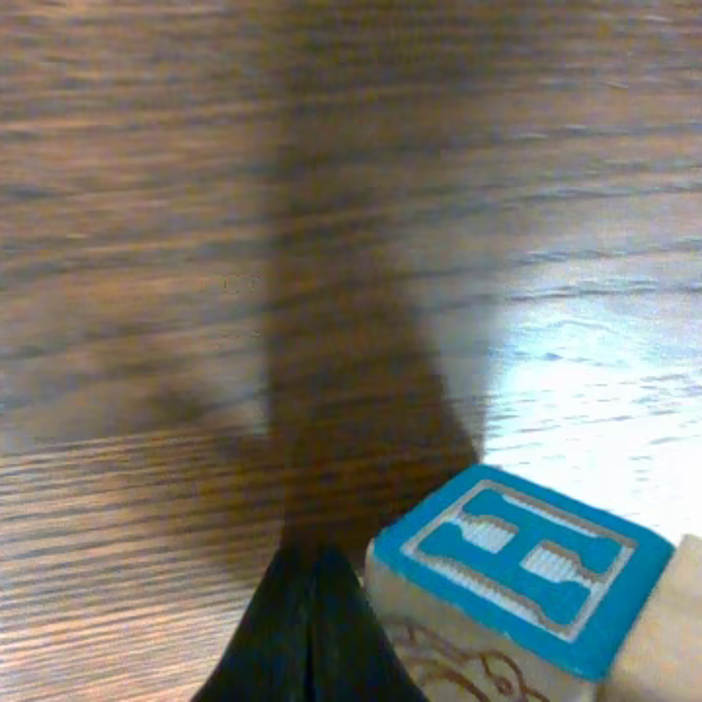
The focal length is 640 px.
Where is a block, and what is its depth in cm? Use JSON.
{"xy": [513, 574], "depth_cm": 7.8}
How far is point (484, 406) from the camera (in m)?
0.097
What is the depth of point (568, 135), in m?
0.086
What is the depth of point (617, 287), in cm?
9.7
